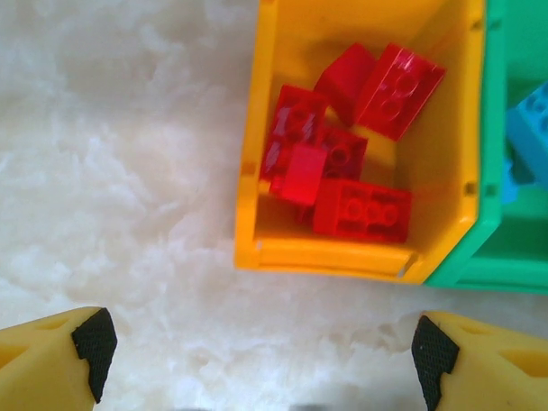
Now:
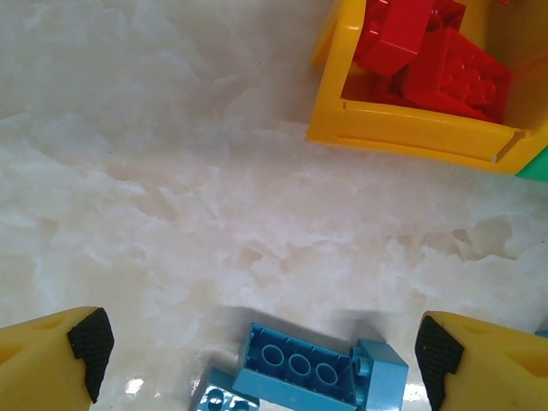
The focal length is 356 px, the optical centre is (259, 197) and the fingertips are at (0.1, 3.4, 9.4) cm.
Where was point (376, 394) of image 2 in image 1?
out of view
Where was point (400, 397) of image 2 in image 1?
out of view
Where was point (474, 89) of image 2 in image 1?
[374, 218]
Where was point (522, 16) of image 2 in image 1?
[416, 147]
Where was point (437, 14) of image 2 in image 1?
[344, 145]
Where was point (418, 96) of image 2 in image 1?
[322, 231]
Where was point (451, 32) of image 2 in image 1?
[342, 182]
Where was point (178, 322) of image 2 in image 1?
out of view
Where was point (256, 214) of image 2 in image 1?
[201, 324]
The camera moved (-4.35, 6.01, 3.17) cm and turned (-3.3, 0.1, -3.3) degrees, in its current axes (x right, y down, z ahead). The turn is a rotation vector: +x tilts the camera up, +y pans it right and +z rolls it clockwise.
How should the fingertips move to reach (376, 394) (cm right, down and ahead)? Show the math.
Same point in image 1: out of view, so can't triangulate
Depth ≈ 18.7 cm
Right of the camera ≈ 6.2 cm
Down from the camera ≈ 10.5 cm
Offset = (right, down, depth) − fingertips = (6.2, 10.5, 18.7) − (0.1, 3.4, 9.4) = (6.1, 7.1, 9.3) cm
Would the fingertips close on that exact spot? no
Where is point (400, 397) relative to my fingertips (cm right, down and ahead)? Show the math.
Same point in image 1: out of view, so can't triangulate
Depth ≈ 18.7 cm
Right of the camera = (x − centre x) × depth ÷ focal length = (400 − 259) × 18.7 ÷ 356 = 7.4 cm
Down from the camera = (y − centre y) × depth ÷ focal length = (397 − 197) × 18.7 ÷ 356 = 10.5 cm
Offset = (right, down, depth) − fingertips = (7.4, 10.5, 18.7) − (0.1, 3.4, 9.4) = (7.3, 7.1, 9.3) cm
Would the fingertips close on that exact spot? no
